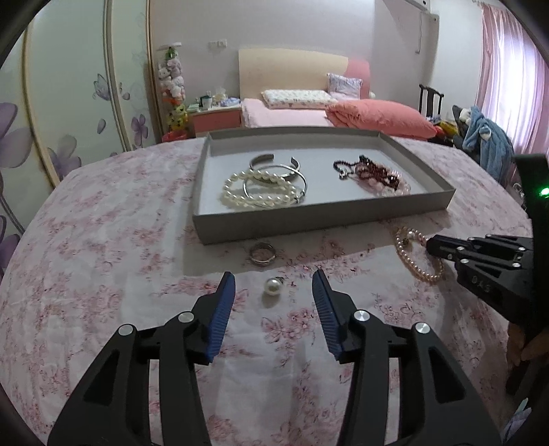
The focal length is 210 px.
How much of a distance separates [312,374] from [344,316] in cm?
6.5

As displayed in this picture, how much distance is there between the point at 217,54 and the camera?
1.54 metres

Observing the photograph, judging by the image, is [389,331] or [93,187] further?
[93,187]

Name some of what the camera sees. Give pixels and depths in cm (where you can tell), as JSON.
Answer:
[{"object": "grey tray", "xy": [323, 223], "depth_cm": 19.4}, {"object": "flowered tablecloth", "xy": [103, 240], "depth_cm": 18.2}, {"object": "ring", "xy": [263, 254]}, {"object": "loose pearl earring", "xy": [273, 285], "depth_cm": 15.2}]

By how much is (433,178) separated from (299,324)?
0.29 m

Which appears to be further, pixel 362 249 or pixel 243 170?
pixel 243 170

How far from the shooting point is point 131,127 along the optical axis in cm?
122.7

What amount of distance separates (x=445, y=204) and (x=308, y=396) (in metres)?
0.29

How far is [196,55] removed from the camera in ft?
4.89

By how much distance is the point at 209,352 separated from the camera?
64 mm

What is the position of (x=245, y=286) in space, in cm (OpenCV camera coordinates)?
(-2.2, 4.9, 15.6)

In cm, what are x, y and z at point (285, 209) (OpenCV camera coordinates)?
(0.9, -1.1, 17.2)

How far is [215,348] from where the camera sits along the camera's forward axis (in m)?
0.07

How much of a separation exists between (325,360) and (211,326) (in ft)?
0.29

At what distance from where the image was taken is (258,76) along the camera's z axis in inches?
68.39

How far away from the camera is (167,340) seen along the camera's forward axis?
0.06m

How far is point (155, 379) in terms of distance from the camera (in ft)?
0.32

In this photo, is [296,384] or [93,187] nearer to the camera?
[296,384]
